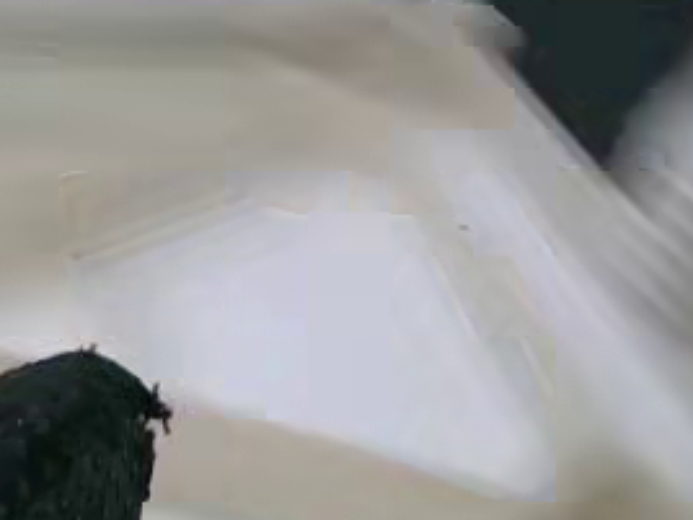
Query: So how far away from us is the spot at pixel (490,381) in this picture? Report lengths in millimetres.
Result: 286mm
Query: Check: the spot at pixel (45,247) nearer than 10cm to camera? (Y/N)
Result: N
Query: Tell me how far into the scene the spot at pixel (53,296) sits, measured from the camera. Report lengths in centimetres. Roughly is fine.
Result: 28cm
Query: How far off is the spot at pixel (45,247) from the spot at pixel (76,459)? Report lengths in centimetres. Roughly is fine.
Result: 22cm
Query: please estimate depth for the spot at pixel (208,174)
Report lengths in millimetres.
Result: 347mm
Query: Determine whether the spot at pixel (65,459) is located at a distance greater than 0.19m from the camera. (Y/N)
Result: N
